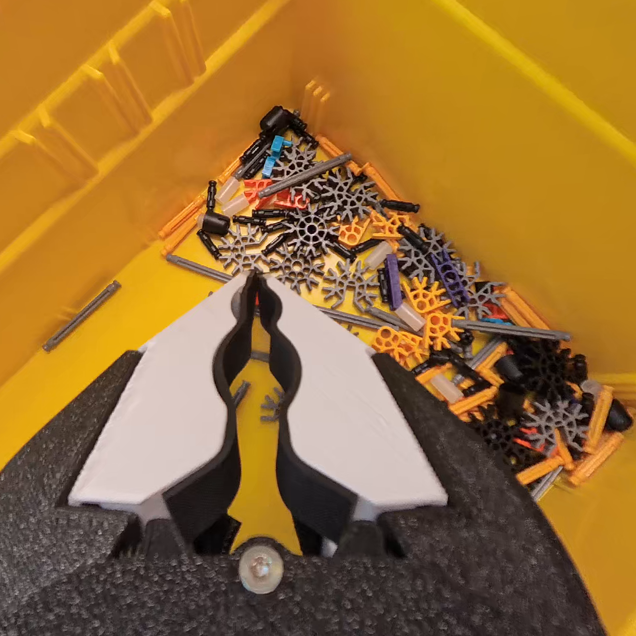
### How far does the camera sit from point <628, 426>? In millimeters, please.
Depth: 157 mm.

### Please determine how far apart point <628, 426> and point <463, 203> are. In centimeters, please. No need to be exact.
Approximately 10 cm.

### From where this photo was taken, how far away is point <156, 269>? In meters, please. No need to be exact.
Somewhere near 0.16 m.

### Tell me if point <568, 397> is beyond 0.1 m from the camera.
Yes.

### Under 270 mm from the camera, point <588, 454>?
Yes.

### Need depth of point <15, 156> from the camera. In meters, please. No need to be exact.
It's 0.09 m away.

